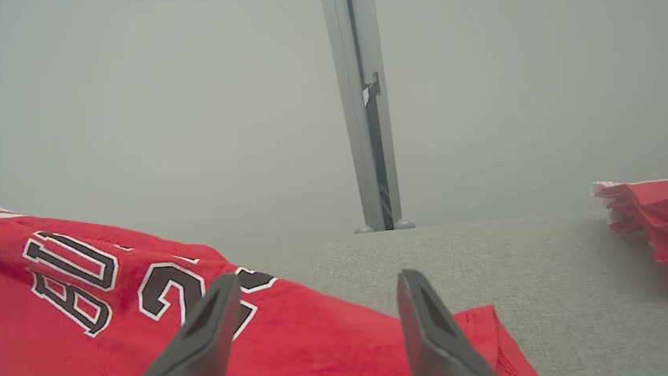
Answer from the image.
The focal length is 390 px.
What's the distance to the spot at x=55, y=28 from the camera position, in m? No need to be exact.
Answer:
0.70 meters
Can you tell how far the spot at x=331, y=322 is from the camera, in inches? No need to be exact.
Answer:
9 inches
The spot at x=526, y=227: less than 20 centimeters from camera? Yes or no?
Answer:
no
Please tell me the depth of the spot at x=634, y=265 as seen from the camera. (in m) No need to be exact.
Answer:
0.29 meters
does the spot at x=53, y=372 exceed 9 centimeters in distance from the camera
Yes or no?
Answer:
yes
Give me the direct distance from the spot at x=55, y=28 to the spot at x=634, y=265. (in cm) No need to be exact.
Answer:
88 centimeters
